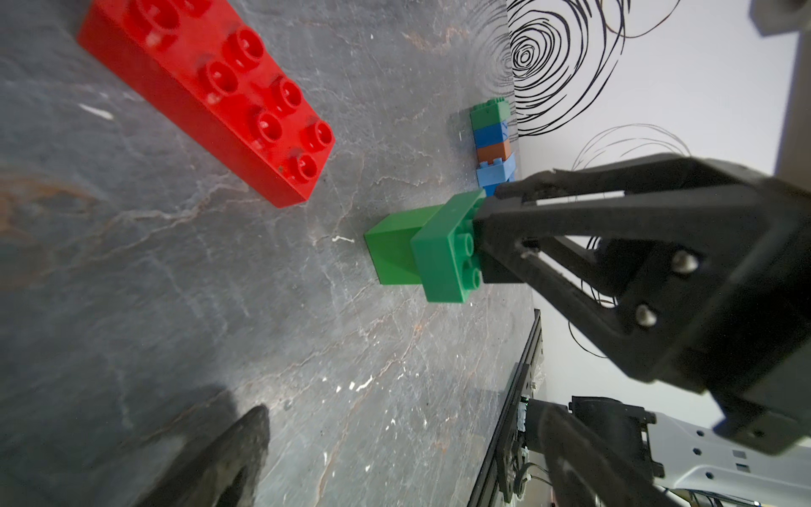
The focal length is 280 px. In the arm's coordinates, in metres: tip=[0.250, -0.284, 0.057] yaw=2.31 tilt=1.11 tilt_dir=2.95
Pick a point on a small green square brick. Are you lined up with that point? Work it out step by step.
Small green square brick: pixel (488, 113)
Going straight down, the gripper lands at: (303, 389)
Offset right in the image: about 0.221 m
Offset up in the image: about 0.221 m
Image right, in the arm's axes = (cos(yaw), sin(yaw)) = (cos(2.31), sin(2.31)) = (-0.674, 0.739)
Image up, in the arm's axes = (-sin(yaw), cos(yaw)) = (-0.739, -0.674)
Move = offset right * image right + offset up * image up = 0.221 * (-0.674, 0.739) + 0.221 * (-0.739, -0.674) = (-0.312, 0.014) m
New position = tip + move = (0.250, -0.284) + (-0.312, 0.014) = (-0.062, -0.270) m
Distance to move = sqrt((-0.312)^2 + 0.014^2) = 0.312 m
Lined up (within 0.02 m)? 0.312 >= 0.02, so no
